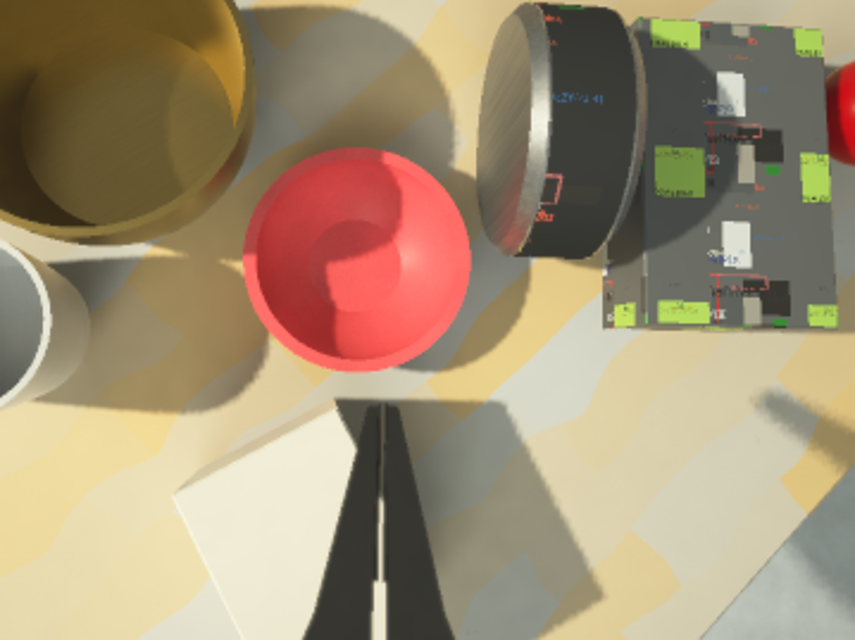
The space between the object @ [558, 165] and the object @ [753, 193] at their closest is 1.6 cm.
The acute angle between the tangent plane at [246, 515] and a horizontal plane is 0°.
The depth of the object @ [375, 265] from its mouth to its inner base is 2.2 cm.
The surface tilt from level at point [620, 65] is 12°.
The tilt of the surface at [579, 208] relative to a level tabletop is 48°.
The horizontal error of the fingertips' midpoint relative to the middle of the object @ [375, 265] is 4.7 cm.
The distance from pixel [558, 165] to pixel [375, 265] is 9.3 cm.
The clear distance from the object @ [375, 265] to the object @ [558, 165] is 0.7 cm.
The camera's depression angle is 81°.
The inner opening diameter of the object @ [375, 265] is 7.2 cm.
